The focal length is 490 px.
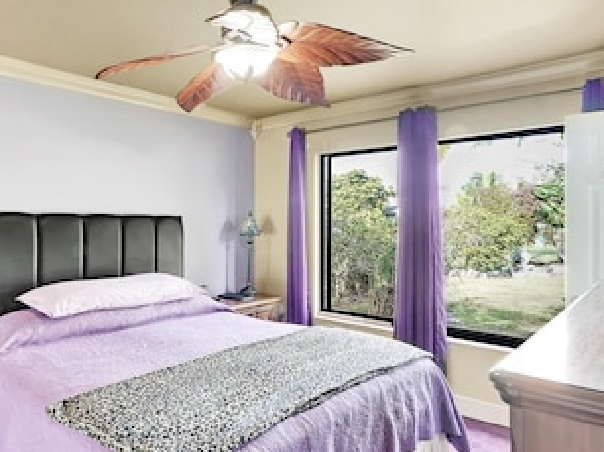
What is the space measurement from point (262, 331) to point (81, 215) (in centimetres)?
148

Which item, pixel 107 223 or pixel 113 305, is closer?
pixel 113 305

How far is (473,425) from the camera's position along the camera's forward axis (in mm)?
3805

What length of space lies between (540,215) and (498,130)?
2.10 feet

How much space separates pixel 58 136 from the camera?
3.02 meters

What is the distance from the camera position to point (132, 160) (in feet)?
11.7

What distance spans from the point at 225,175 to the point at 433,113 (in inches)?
69.6

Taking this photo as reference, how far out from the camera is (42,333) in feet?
7.36

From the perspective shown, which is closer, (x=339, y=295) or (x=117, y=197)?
(x=117, y=197)

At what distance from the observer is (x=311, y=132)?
4.49 m

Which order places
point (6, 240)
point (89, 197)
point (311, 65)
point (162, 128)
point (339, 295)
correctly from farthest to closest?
point (339, 295) > point (162, 128) > point (89, 197) > point (6, 240) > point (311, 65)

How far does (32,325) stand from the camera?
2.24 meters

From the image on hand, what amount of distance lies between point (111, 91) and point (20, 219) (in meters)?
1.21

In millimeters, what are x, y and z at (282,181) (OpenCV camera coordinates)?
(-237, -419, 4658)

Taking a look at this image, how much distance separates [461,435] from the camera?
103 inches

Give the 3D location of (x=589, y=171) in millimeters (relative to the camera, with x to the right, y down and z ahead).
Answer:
(1525, -309, 3243)

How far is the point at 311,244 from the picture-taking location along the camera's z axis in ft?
15.0

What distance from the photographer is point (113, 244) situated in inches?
128

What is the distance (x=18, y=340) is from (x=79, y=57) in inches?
68.5

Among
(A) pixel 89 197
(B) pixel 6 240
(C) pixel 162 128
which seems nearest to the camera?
(B) pixel 6 240

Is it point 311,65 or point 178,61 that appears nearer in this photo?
point 311,65

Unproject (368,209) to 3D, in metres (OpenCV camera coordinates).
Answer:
(0.50, -0.15, 4.48)

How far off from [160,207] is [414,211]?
6.30ft
